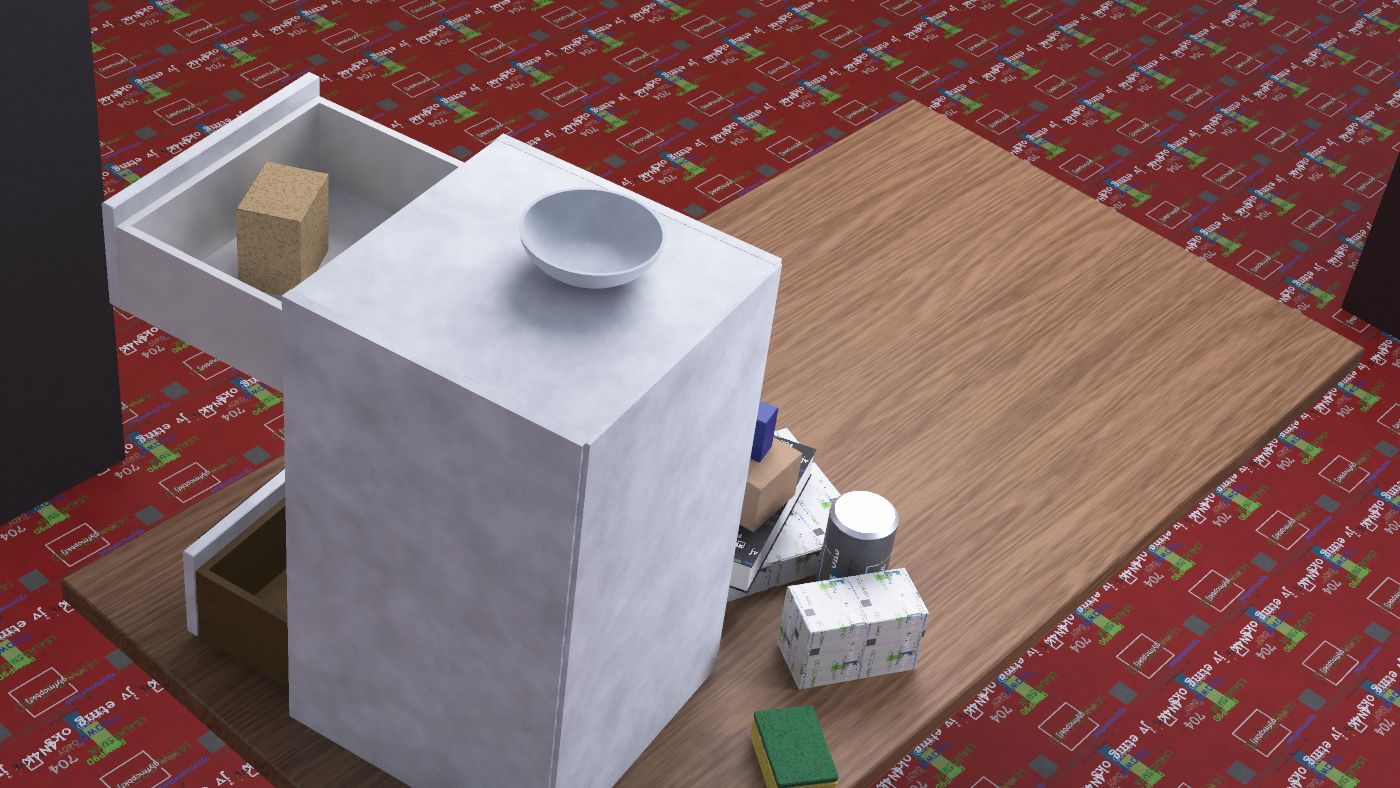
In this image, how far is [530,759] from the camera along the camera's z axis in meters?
1.82

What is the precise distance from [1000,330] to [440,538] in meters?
0.99

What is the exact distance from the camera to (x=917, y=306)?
2.55 metres

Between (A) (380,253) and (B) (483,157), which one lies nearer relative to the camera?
(A) (380,253)

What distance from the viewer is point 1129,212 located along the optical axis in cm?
434.7

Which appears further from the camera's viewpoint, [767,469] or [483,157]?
[767,469]

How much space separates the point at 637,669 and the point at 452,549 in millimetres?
241

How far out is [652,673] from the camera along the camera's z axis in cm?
192.3

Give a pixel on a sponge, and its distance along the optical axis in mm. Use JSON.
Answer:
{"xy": [792, 749], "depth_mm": 1970}

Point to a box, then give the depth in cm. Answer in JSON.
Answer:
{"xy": [852, 628], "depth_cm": 203.6}

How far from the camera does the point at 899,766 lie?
319.2cm

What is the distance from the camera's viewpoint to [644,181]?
4.25m

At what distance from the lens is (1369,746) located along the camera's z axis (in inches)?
130.77

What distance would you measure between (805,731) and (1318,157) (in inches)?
116.48

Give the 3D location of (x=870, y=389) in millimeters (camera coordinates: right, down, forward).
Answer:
(187, -5, 2422)

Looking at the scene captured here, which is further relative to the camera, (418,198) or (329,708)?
(329,708)

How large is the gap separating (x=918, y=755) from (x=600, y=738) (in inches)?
55.74

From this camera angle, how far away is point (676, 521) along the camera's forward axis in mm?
1812

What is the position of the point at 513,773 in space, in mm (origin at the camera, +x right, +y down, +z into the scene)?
(-156, 317, 1839)
